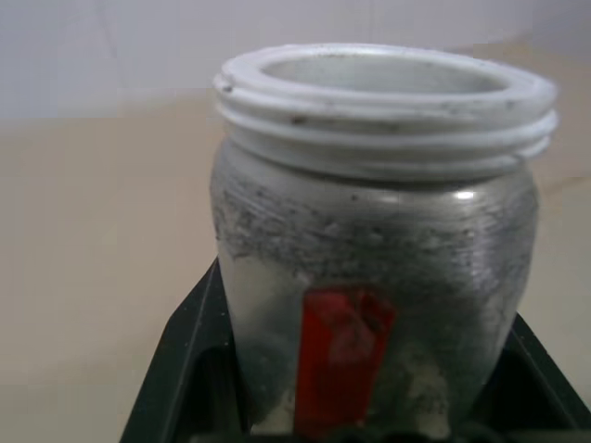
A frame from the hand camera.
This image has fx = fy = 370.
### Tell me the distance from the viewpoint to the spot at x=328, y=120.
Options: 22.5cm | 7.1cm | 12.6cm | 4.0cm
7.1cm

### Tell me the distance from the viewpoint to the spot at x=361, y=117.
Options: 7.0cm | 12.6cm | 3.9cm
7.0cm

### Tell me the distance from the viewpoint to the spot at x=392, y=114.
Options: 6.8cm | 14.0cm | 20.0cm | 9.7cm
6.8cm

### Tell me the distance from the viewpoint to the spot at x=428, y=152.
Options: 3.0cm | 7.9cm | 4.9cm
7.9cm

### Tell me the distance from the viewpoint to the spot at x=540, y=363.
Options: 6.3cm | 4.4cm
6.3cm

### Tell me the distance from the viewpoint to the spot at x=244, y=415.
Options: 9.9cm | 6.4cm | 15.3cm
6.4cm

